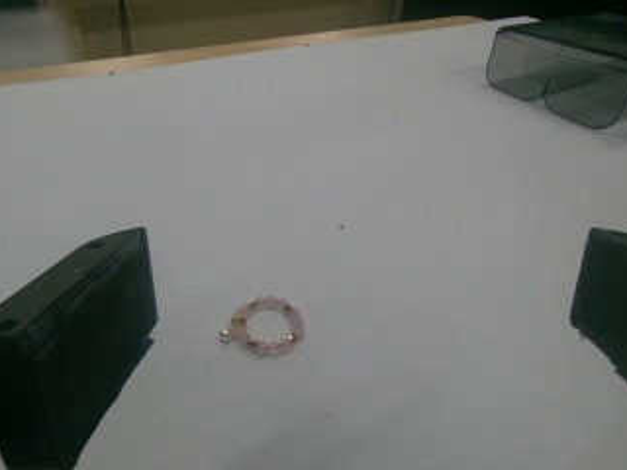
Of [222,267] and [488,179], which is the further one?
[488,179]

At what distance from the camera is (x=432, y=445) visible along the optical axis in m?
0.134

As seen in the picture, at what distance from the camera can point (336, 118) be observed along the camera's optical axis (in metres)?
0.323

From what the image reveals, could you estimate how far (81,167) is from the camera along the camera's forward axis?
0.818 feet

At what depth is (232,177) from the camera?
0.250 meters

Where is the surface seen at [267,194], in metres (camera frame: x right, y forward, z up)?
(-0.026, 0.239, 0.023)

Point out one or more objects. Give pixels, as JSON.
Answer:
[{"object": "bead ring", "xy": [265, 326]}]

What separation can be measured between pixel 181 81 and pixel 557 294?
325 mm

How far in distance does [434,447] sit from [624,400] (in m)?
0.075

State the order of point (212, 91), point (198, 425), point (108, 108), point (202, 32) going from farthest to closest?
point (202, 32) → point (212, 91) → point (108, 108) → point (198, 425)

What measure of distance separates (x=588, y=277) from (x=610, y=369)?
10.5 centimetres

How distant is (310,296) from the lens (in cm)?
18.0

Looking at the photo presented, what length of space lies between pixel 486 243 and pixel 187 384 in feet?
0.511

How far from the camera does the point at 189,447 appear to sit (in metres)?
0.129

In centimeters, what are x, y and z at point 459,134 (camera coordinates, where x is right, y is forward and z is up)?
(10.9, 31.5, 7.5)

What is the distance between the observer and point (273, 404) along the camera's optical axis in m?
0.142

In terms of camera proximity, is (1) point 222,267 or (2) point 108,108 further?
(2) point 108,108

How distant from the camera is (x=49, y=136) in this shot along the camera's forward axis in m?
0.278
